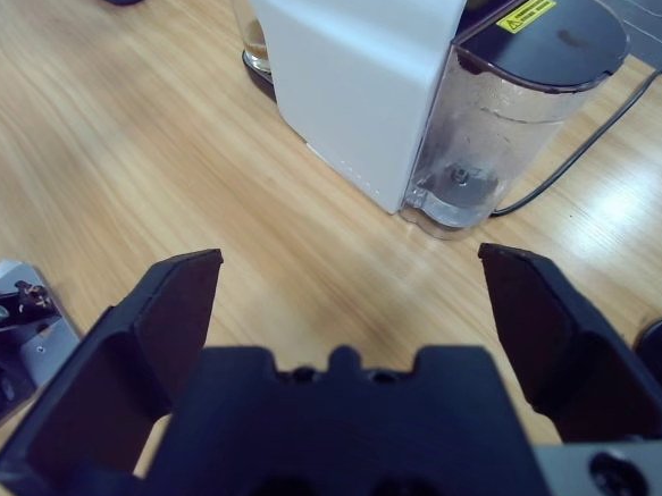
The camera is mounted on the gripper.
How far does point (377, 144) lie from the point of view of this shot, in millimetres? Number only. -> 272
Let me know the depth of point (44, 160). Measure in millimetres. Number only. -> 363
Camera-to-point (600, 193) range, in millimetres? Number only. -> 339
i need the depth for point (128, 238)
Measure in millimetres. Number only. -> 319
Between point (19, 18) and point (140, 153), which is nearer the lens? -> point (140, 153)
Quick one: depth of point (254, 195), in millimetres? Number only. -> 340
